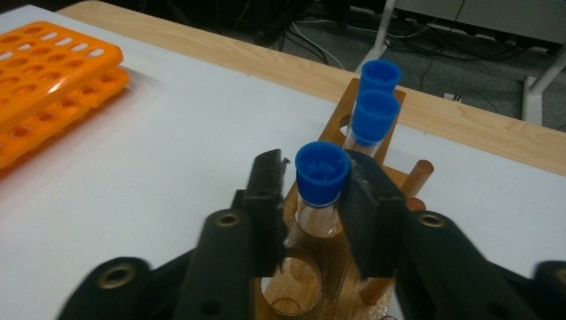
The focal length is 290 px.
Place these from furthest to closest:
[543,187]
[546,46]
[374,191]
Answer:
[546,46], [543,187], [374,191]

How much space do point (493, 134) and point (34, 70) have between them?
1.502 ft

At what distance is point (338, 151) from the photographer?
79 mm

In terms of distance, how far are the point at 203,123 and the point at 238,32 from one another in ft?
4.540

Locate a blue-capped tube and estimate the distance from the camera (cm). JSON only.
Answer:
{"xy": [321, 175], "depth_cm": 8.1}

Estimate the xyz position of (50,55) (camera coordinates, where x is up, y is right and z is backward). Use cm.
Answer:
(9.7, -21.7, -26.9)

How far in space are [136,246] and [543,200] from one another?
31.6cm

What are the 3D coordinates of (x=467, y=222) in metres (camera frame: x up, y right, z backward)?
(-0.048, 0.141, -0.219)

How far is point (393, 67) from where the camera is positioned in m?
0.125

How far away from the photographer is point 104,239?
20.3 cm

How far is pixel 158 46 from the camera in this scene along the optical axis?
41.7 cm

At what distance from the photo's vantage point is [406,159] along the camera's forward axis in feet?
0.850

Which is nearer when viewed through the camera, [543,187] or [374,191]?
[374,191]

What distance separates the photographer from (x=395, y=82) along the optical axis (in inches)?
4.75

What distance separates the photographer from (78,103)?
0.266 meters

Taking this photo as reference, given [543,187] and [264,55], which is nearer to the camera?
[543,187]

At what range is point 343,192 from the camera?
85mm

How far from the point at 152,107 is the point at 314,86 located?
0.620 feet
